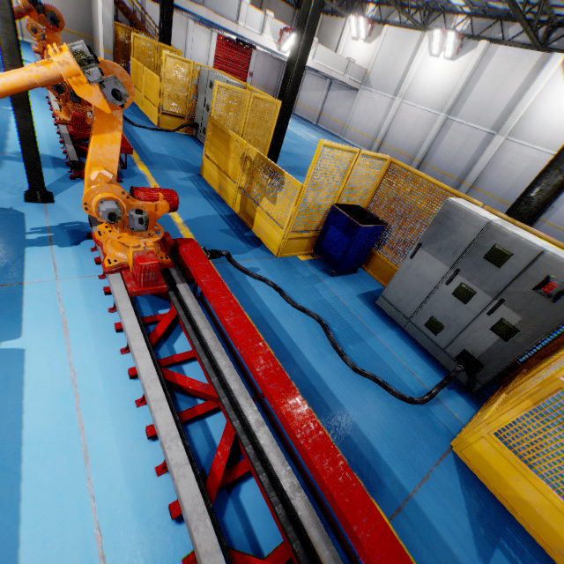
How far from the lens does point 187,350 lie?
334 cm

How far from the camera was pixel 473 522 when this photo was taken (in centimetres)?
284

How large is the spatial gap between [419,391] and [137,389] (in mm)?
3628

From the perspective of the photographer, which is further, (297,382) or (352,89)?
(352,89)

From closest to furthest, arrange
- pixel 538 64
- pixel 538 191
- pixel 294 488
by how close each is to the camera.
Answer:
pixel 294 488 < pixel 538 191 < pixel 538 64

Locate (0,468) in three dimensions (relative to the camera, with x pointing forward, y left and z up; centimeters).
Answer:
(207, 207, -137)

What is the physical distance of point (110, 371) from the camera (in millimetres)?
2869

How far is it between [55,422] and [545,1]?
22.5m

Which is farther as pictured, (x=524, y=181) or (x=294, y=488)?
(x=524, y=181)

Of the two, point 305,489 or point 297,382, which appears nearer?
point 305,489

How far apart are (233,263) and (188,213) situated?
216 cm

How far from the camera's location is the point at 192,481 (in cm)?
205

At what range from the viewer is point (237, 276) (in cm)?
477

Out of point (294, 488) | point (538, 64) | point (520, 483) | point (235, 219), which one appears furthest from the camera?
point (538, 64)

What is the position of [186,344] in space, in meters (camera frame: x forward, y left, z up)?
(3.41, 1.15, -0.75)

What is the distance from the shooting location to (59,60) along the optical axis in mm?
2264

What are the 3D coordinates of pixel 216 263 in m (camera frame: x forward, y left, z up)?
(4.87, 1.13, 0.33)

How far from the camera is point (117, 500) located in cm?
213

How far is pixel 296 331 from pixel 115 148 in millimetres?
3176

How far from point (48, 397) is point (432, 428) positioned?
420 centimetres

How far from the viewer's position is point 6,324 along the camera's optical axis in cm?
291

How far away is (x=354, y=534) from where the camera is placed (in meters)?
1.94

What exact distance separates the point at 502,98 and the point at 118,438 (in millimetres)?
23509
